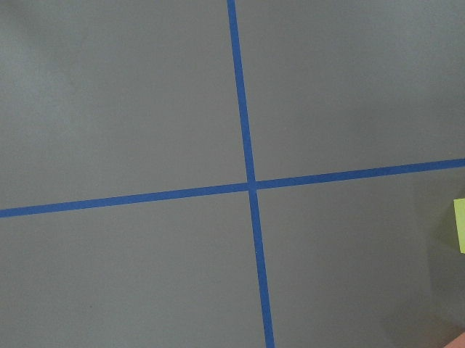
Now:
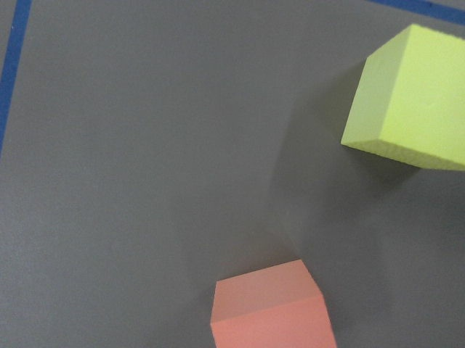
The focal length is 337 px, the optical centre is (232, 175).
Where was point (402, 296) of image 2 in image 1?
out of view
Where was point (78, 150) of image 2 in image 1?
[314, 308]
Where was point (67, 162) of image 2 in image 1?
[310, 317]
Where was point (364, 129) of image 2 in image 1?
out of view
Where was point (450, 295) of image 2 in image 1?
out of view
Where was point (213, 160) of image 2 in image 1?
[393, 286]
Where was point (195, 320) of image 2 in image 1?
out of view
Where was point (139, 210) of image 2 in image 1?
[361, 331]
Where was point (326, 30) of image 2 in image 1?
[425, 192]
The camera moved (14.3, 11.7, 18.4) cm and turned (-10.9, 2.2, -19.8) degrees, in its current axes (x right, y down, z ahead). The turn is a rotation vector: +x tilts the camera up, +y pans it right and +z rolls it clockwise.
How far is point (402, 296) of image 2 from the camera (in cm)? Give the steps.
Same point in image 1: out of view, so can't triangulate
Depth ≈ 24.1 cm
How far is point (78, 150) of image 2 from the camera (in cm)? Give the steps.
Same point in image 1: (314, 308)
Lens distortion: small
Corrected for the turn = (314, 308) rotated by (10.9, -2.2, 19.8) degrees = (260, 255)
Shift in x = 260 − 78 = 182 px
Pixels from centre = 260 − 232 = 28 px
Depth = (focal length × move right − pixels from centre × move ahead) / shift = (337 × 14.3 − 28 × 18.4) / 182 = (4819.1 − 515.2) / 182 = 4303.9 / 182 = 23.6 cm
